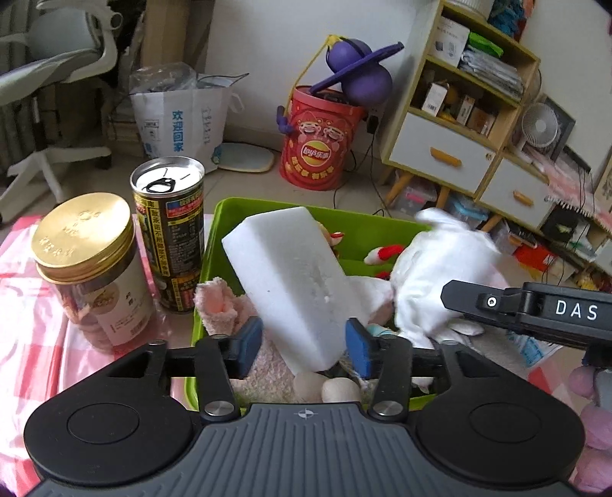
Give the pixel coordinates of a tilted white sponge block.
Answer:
(291, 283)

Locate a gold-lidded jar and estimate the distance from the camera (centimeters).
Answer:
(88,264), 13.5 centimeters

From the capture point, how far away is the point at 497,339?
16.7 cm

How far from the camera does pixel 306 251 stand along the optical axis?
181mm

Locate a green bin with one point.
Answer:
(268, 208)

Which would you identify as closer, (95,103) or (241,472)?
(241,472)

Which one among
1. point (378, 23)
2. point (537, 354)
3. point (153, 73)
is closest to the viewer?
point (537, 354)

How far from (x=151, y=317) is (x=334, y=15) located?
111.9 cm

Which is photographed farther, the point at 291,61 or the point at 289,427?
the point at 291,61

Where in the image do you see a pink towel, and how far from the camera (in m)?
[222,306], 0.162 m

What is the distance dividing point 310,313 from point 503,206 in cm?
109.1

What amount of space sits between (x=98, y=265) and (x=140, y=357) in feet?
0.32

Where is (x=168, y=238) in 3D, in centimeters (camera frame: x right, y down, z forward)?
(-9.4, -1.4, 18.0)

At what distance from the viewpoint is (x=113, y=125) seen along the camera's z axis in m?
0.88

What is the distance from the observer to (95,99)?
1.05m

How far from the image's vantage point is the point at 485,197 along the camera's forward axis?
89.8cm

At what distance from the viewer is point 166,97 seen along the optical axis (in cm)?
70.6

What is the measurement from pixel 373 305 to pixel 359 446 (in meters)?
0.16

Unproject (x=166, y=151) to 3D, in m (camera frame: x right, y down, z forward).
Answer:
(-0.461, -0.355, 0.826)

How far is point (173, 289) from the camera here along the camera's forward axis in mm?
217

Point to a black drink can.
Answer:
(172,233)

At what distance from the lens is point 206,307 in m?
0.15
